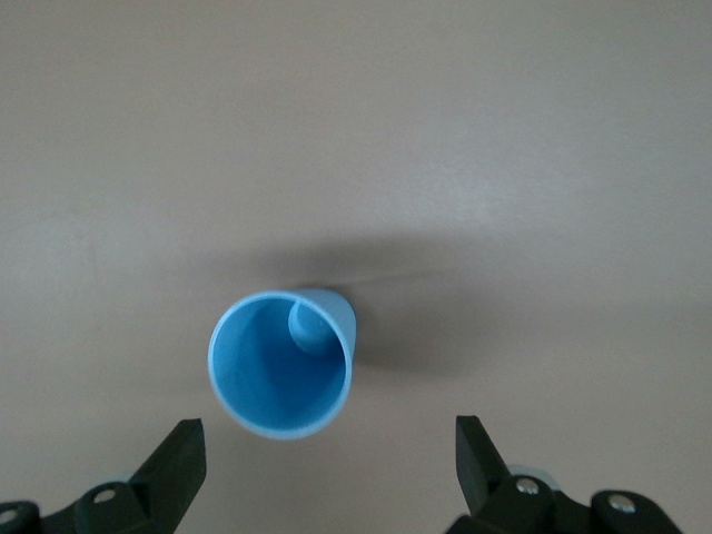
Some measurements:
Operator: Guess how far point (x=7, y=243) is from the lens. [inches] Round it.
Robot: approx. 15 inches
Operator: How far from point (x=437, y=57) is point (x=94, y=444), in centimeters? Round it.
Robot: approx. 44 centimeters
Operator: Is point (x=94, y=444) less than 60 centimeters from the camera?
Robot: yes
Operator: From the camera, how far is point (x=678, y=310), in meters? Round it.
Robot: approx. 0.31 meters
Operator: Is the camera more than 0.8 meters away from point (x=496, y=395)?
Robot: no
